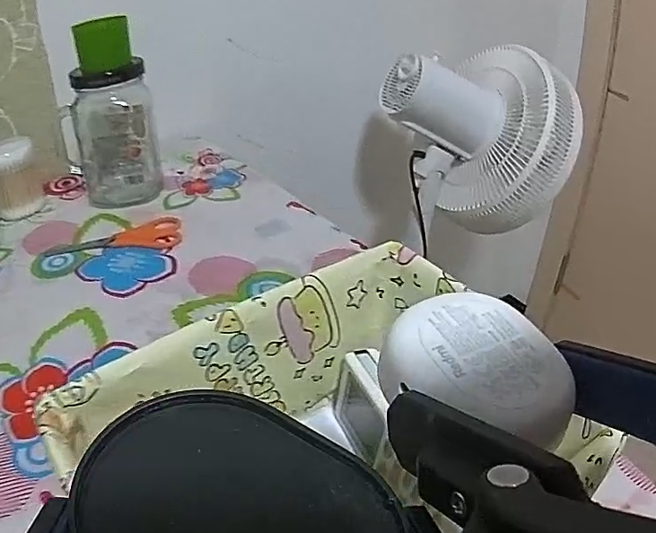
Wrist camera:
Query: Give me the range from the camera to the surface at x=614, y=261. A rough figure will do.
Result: 115 cm.
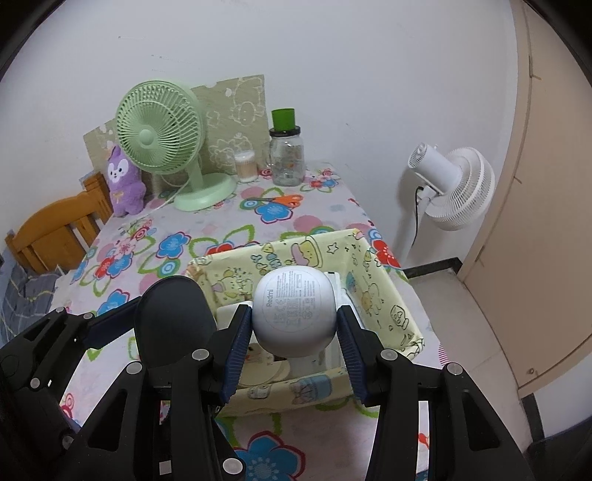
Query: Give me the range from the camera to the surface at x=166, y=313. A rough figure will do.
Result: 12 cm.
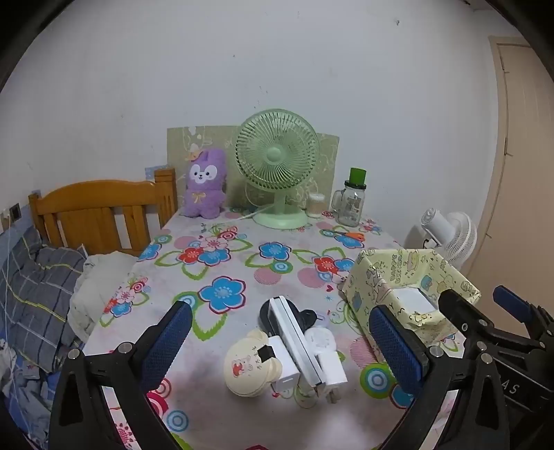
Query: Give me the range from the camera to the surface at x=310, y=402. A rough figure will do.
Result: 19 cm.
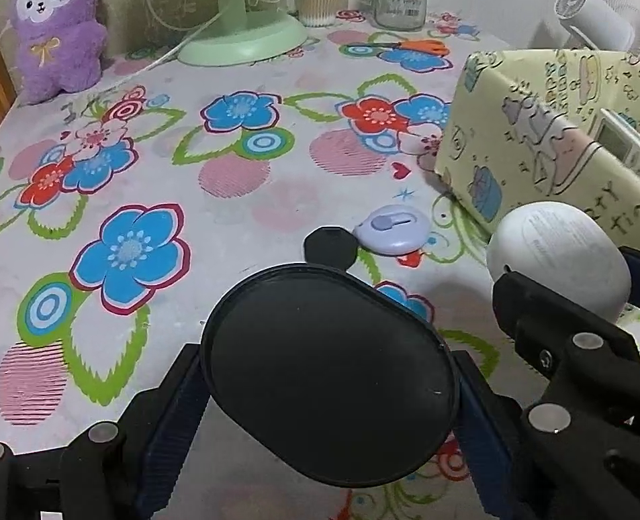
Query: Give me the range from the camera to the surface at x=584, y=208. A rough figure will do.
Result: 16 cm.
